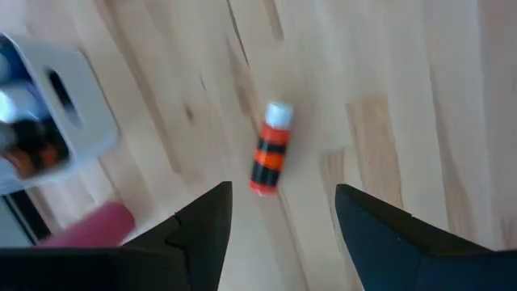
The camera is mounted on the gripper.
The left/right gap between the gripper fingers and the red bottle at 269,151 measures 2 mm left.
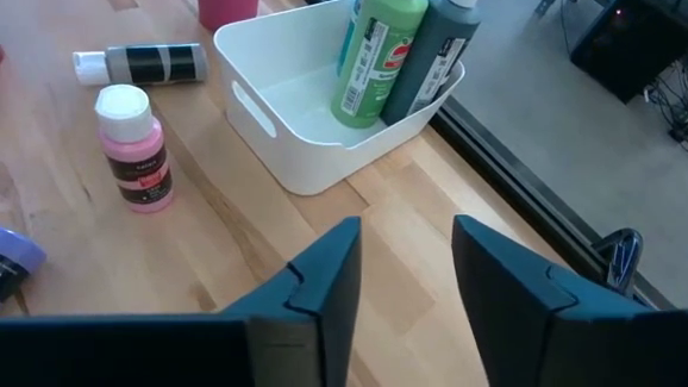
The left/right gap between the gripper fingers and the black bottle at 147,63 measures 207 mm left.
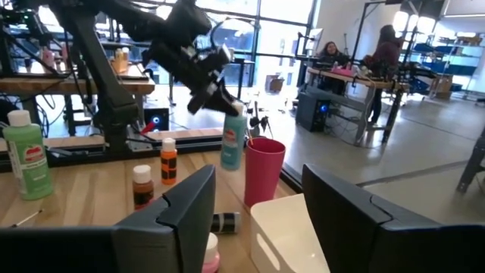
The left/right gap between the gripper fingers and the bottle at 233,142 measures 28 mm left.
